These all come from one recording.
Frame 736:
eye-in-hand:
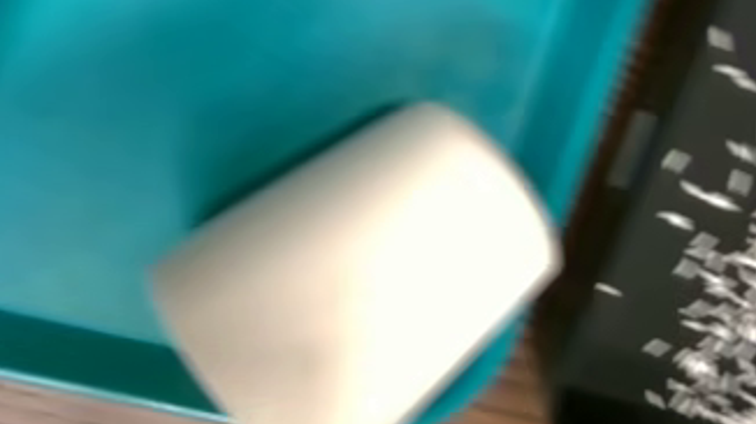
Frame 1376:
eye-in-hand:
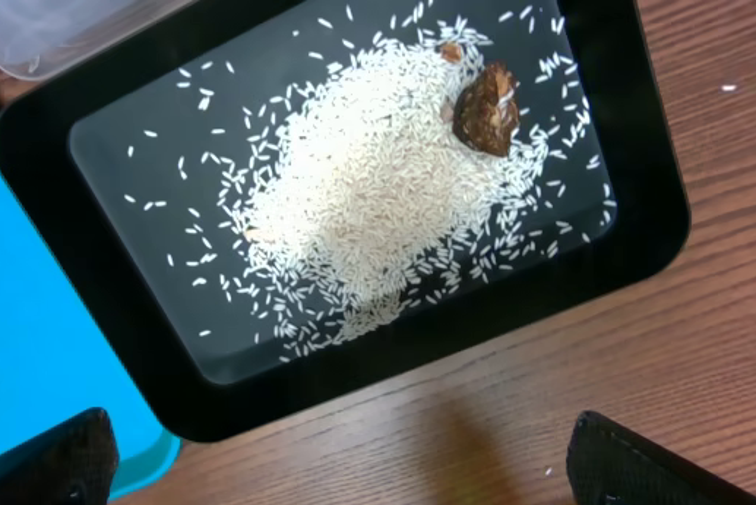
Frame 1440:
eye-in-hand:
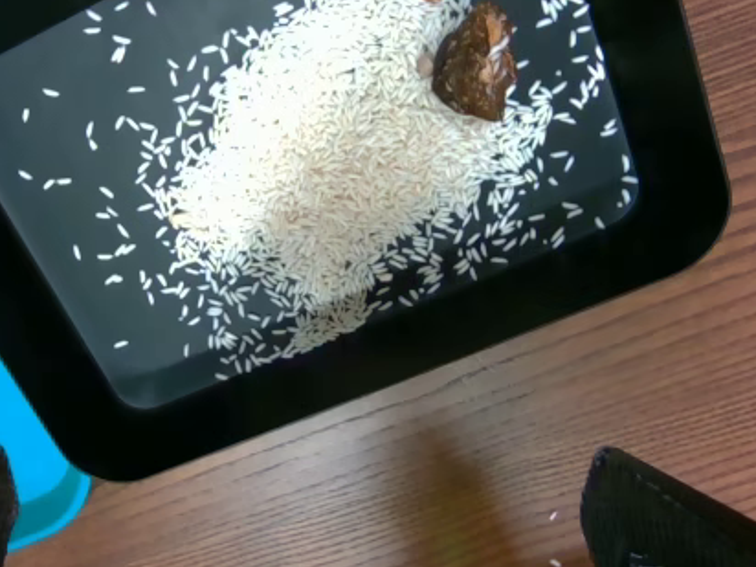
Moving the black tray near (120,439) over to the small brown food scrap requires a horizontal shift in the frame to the right.
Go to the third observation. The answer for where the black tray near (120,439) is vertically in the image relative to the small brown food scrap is down.
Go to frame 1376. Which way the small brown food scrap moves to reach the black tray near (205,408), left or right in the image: left.
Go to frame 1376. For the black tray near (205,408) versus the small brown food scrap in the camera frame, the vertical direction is down.
